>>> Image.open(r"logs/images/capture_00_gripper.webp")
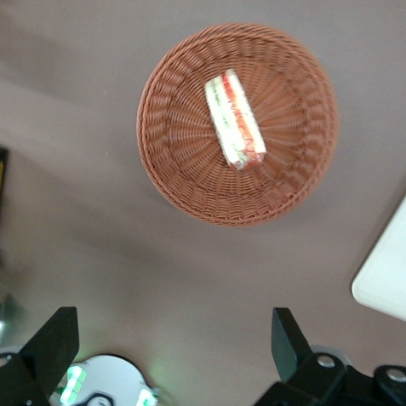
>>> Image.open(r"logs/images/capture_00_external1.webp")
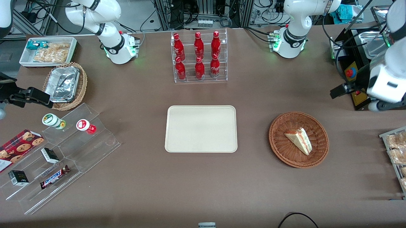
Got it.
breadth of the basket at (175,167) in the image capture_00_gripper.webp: 29.3 centimeters
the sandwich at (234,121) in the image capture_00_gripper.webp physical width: 5.5 centimeters
